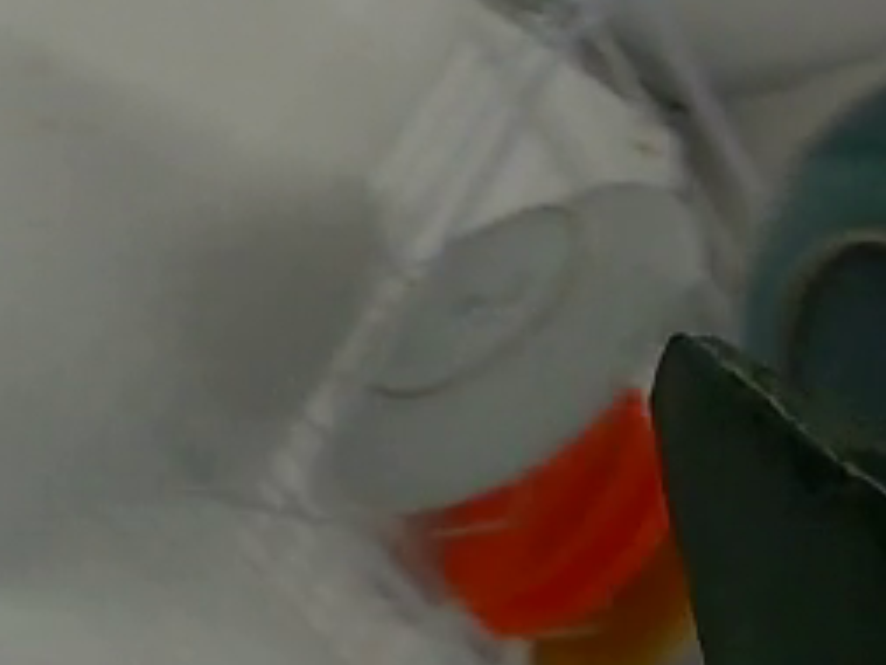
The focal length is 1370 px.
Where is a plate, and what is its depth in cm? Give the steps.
Pixel: (544, 313)
Endpoints: (348, 495), (668, 192)
Size in the image = √((668 - 348)² + (495 - 192)²) = 441 px
Physical size ≈ 20.5 cm
Distance = focal length × physical size / size in the image = 1370 × 20.5 / 441 = 63.7 cm
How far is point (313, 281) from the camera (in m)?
0.746
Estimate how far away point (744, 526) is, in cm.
12.1
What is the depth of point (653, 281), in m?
0.585
